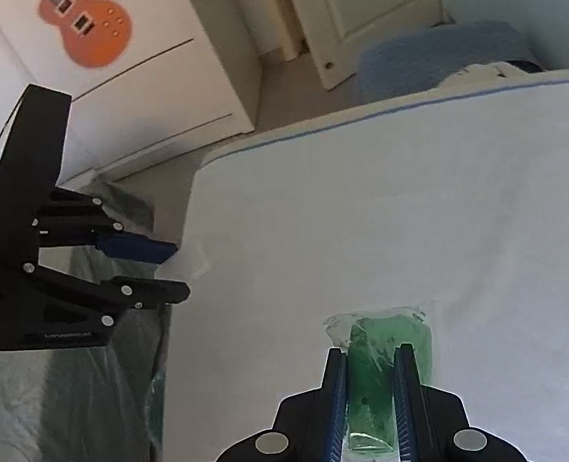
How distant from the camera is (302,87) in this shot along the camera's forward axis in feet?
6.213

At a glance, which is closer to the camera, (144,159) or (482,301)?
(482,301)

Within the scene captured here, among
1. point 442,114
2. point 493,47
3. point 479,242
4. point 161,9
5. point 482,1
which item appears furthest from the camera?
point 161,9

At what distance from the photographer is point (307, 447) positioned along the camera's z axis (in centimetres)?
7.5

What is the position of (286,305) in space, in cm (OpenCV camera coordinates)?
(0.1, 5.6, 31.7)

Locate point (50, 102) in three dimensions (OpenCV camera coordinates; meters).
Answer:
(-0.121, -0.065, 0.185)

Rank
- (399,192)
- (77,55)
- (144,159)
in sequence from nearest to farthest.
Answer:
(399,192), (77,55), (144,159)

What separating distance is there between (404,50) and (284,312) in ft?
2.981

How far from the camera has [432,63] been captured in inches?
36.35

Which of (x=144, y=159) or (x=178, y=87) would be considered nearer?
(x=178, y=87)

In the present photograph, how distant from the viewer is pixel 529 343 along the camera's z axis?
229 mm

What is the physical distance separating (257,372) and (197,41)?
150.7 centimetres

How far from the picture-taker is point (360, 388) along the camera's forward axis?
0.382ft

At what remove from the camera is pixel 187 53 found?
5.079 feet

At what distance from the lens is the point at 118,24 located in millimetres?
1432

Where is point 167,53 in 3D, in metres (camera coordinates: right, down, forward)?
(-0.489, -0.697, 1.543)

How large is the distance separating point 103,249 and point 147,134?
1.714 meters

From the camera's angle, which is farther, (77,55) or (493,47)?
(77,55)

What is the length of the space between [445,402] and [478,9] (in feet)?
5.555

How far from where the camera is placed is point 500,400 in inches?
8.49

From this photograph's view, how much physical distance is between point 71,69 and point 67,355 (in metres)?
1.242

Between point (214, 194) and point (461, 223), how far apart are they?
0.243 meters

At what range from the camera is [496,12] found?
1172 mm
